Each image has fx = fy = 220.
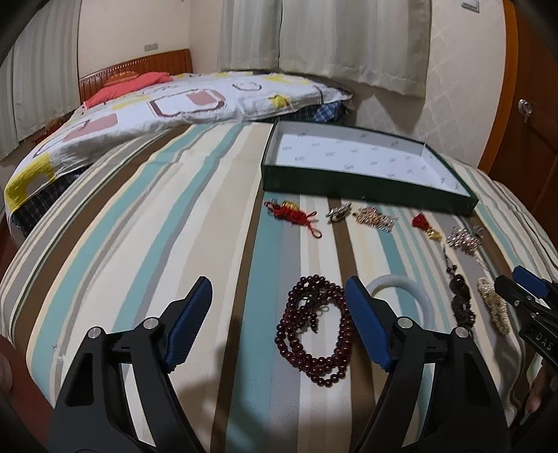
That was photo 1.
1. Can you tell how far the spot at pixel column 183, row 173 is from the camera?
about 10.8 inches
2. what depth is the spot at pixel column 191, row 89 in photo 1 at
about 27.0 inches
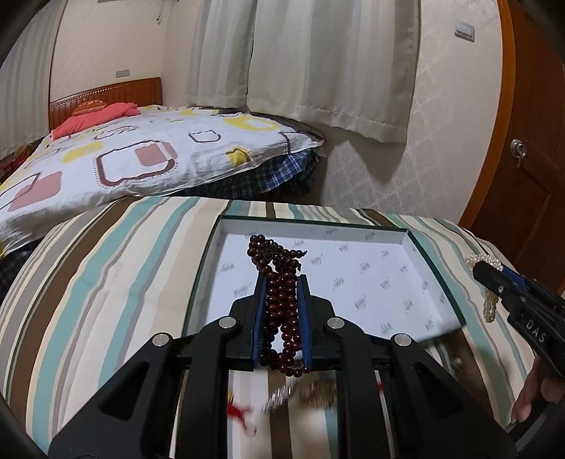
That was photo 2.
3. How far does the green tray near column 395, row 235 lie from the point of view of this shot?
about 13.9 inches
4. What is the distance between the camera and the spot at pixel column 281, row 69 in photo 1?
about 43.1 inches
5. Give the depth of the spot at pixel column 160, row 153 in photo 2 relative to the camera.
about 22.1 inches
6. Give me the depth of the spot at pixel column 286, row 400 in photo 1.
about 3.8 inches
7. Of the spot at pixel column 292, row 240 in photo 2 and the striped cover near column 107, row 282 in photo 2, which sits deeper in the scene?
the spot at pixel column 292, row 240 in photo 2
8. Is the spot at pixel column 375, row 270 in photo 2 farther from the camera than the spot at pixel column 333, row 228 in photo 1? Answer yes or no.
yes
